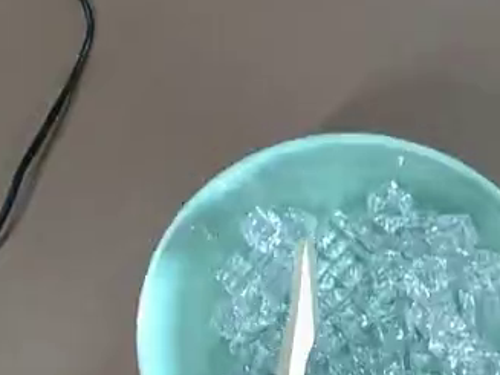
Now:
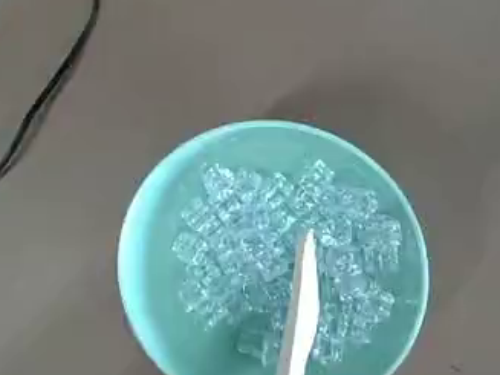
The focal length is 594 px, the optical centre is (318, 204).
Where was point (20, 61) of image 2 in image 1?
[6, 108]
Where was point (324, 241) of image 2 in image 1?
[408, 289]
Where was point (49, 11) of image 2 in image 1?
[35, 42]
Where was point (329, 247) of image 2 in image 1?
[415, 296]
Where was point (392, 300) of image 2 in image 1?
out of view
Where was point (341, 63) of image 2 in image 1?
[402, 61]
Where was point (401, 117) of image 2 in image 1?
[487, 120]
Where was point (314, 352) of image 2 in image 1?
out of view
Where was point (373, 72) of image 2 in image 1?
[445, 67]
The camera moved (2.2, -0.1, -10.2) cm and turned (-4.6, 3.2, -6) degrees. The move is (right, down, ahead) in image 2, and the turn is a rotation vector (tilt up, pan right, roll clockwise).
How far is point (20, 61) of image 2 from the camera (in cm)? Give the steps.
Match in image 1: (6, 108)
Lens distortion: small
Without the rotation = (6, 108) rotated by (4.6, -3.2, 6) degrees = (-29, 19)
Parallax in x = -29 - 20 = -49 px
Pixels from centre = -29 - 318 = -347 px
Depth = (focal length · move right - pixels from centre · move ahead) / parallax = (594 · 2.2 - (-347) · (-10.2)) / (-49) = (1306.8 - 3539.4) / (-49) = -2232.6 / (-49) = 45.6 cm
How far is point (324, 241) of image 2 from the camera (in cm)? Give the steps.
Match in image 1: (408, 289)
Lens distortion: small
Without the rotation = (408, 289) rotated by (4.6, -3.2, 6) degrees = (367, 248)
Parallax in x = 367 - 324 = 43 px
Pixels from centre = 367 - 318 = 49 px
Depth = (focal length · move right - pixels from centre · move ahead) / parallax = (594 · 2.2 - 49 · (-10.2)) / 43 = (1306.8 - (-499.8)) / 43 = 1806.6 / 43 = 42.0 cm
